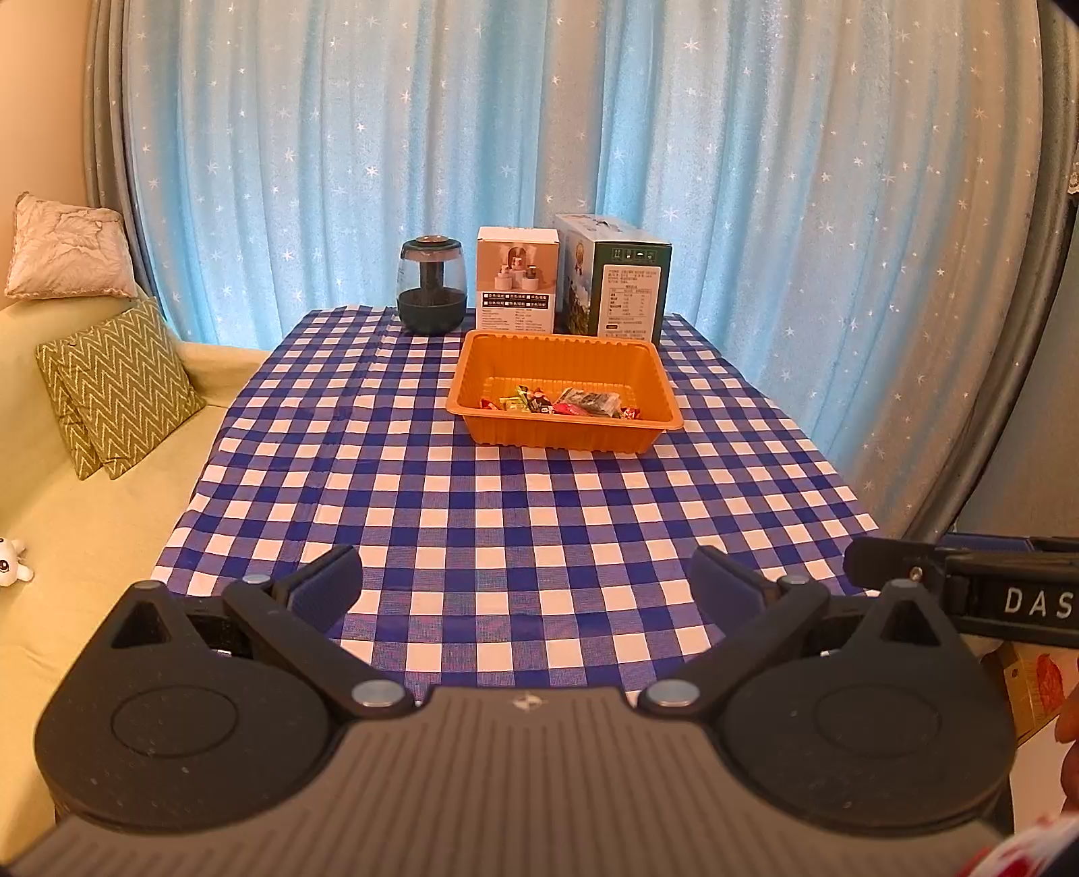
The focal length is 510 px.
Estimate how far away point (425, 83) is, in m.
0.90
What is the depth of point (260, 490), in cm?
51.8
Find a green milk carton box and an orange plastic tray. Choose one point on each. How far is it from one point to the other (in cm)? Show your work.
Green milk carton box: at (612, 266), depth ≈ 72.8 cm
Orange plastic tray: at (496, 360), depth ≈ 73.8 cm
Offset in the image plane ≈ 22.6 cm
Depth offset = 73.8 - 72.8 = 1.0 cm
Straight-line distance = √(offset in the image plane² + depth offset²) = √(22.6² + 1.0²) = 22.6 cm
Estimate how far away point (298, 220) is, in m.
1.10
